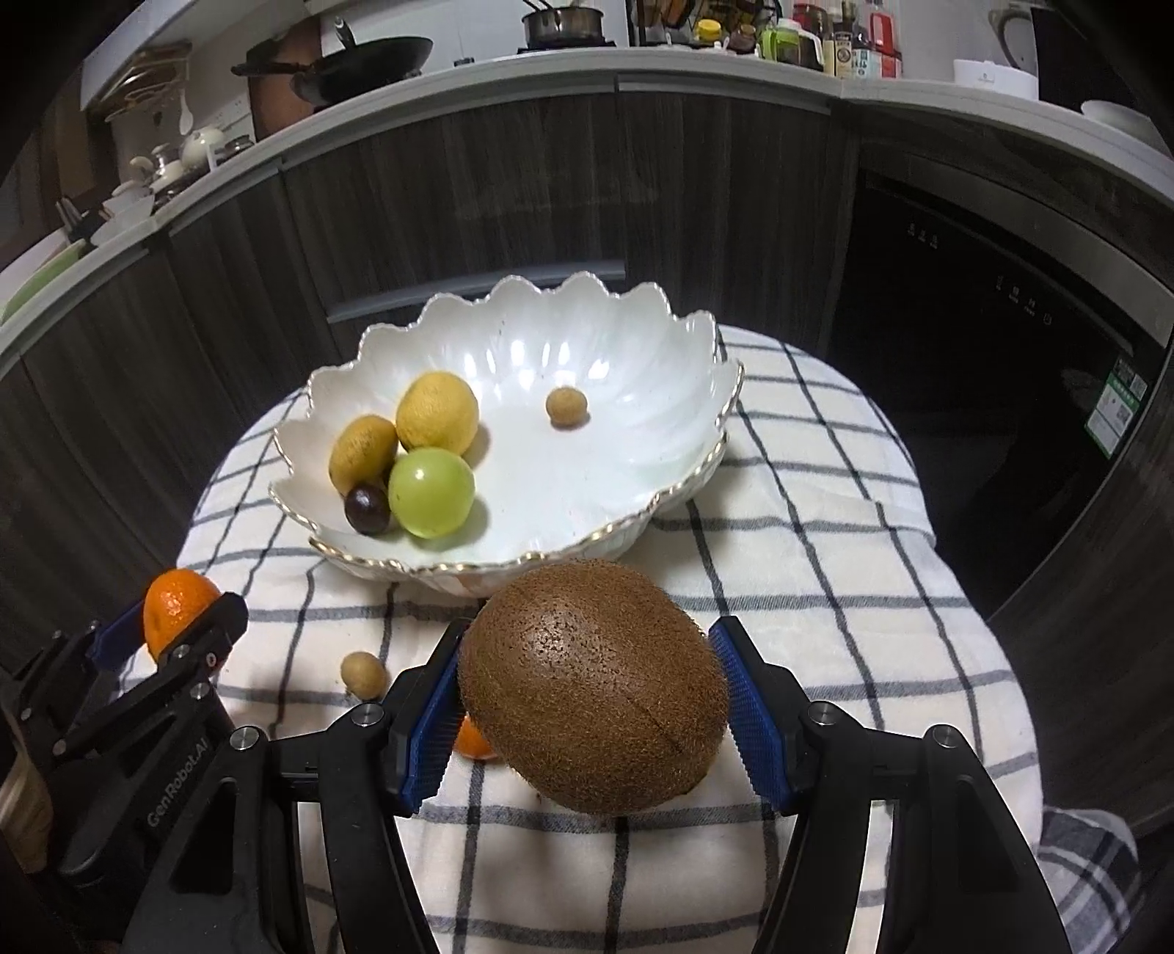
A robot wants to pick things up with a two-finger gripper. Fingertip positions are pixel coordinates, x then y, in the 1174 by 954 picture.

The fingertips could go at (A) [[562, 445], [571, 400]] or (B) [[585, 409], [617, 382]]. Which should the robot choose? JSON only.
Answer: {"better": "A", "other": "misses"}

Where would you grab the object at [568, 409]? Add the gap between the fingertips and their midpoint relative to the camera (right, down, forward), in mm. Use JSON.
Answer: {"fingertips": [[533, 432], [599, 409]], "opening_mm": 50, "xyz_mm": [-19, -58, 308]}

